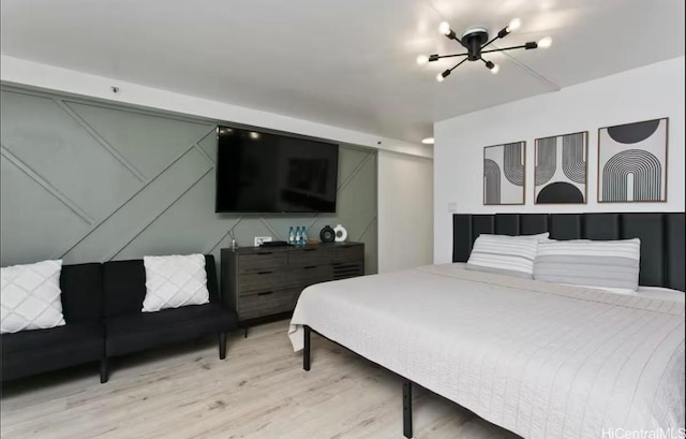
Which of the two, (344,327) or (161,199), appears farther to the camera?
(161,199)

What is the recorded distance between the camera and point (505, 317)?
1721 mm

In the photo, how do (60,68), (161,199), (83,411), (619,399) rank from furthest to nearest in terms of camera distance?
(161,199) > (60,68) > (83,411) > (619,399)

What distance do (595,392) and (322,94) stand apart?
2.87 meters

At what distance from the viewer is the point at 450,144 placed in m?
3.93

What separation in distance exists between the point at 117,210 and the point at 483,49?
319 cm

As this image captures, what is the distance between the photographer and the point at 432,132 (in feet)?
14.9

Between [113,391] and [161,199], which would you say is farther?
[161,199]

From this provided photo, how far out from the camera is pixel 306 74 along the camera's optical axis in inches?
108

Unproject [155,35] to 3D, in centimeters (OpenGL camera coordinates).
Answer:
(-120, 118, -218)

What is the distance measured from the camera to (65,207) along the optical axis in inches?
107

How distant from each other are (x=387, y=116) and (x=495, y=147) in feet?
3.91

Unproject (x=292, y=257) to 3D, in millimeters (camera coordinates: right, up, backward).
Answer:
(-518, -382, -3467)

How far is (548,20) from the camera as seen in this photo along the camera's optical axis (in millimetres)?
2008

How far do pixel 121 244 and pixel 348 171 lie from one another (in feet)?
8.99

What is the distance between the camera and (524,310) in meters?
1.81

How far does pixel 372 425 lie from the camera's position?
186 cm

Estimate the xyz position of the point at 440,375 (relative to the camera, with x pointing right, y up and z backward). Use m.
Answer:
(0.44, -0.71, -1.55)

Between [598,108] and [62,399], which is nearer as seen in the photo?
[62,399]

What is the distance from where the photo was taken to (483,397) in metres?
1.39

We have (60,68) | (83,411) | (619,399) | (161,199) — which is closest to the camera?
(619,399)

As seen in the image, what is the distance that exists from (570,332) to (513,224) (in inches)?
77.5

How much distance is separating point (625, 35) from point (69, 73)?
389 cm
